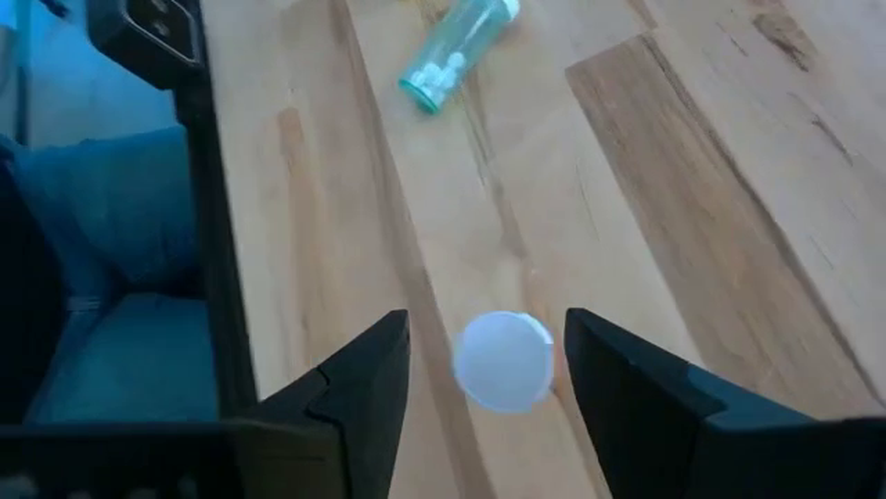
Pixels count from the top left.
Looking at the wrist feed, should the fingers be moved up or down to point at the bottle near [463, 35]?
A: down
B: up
B
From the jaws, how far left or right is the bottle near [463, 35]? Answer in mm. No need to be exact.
Left by 6 mm.
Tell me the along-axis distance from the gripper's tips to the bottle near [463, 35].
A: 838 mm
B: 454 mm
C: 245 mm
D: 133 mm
D
